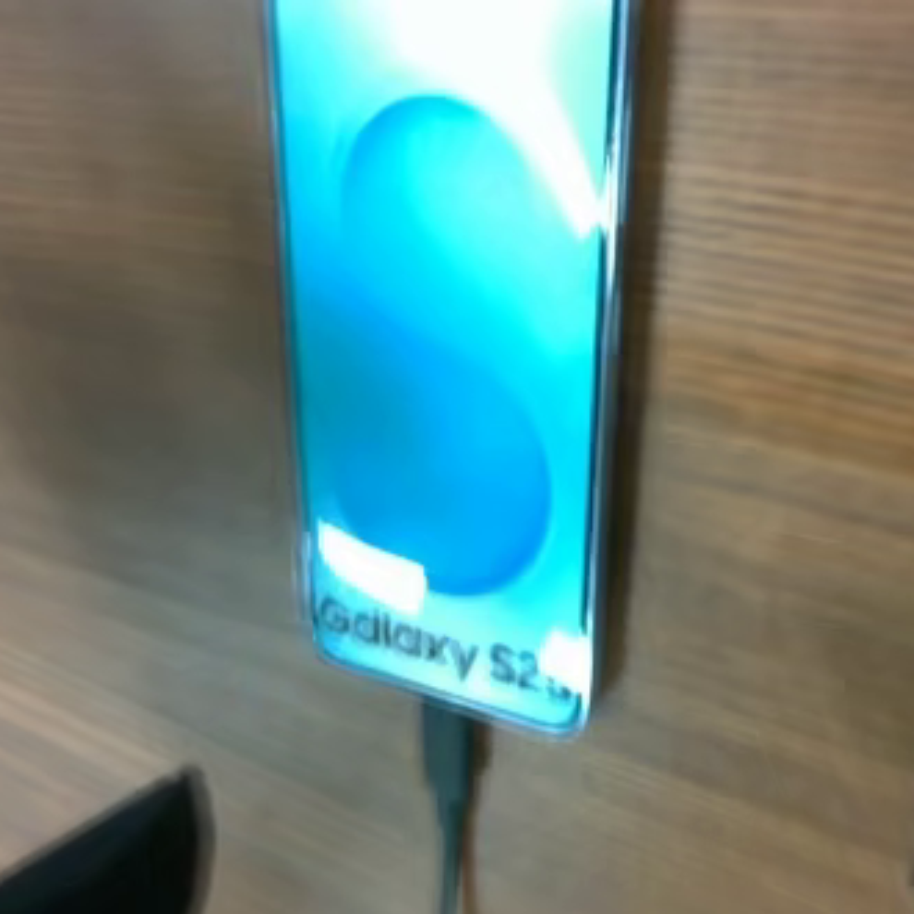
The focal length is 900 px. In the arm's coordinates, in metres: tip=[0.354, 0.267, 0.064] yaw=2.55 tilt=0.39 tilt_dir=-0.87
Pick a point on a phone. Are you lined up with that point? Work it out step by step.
Phone: pixel (452, 106)
Going straight down, the gripper lands at: (733, 557)
Error right in the picture ≈ -0.050 m
Error up in the picture ≈ 0.077 m
Picture right, in the arm's axes = (cos(yaw), sin(yaw)) = (cos(2.55), sin(2.55)) = (-0.830, 0.558)
Picture up, in the arm's axes = (-sin(yaw), cos(yaw)) = (-0.558, -0.830)
Move = error right * picture right + error up * picture up = -0.050 * (-0.830, 0.558) + 0.077 * (-0.558, -0.830) = (-0.001, -0.092) m
Goal = tip + move = (0.354, 0.267) + (-0.001, -0.092) = (0.353, 0.175) m
Length of the move = sqrt((-0.001)^2 + (-0.092)^2) = 0.092 m
Lined up (within 0.02 m)? 0.092 >= 0.02, so no
